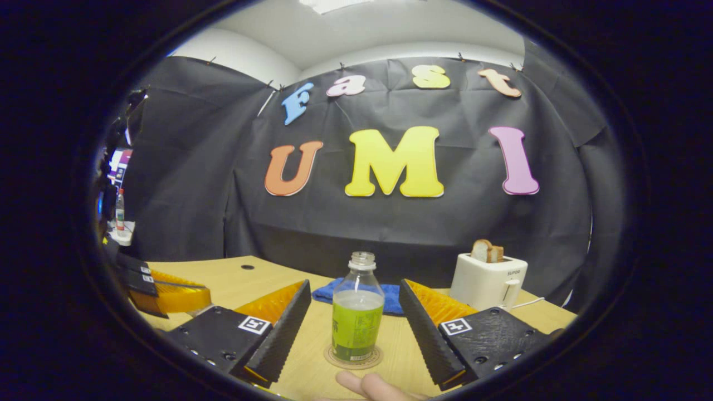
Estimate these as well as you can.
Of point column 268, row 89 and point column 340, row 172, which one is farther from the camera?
Point column 268, row 89
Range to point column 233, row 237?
898 millimeters
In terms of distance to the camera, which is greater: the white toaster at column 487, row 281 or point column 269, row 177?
Point column 269, row 177
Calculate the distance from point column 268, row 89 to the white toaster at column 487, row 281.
1855 millimeters
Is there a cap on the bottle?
No
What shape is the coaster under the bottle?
Round
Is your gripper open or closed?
Open
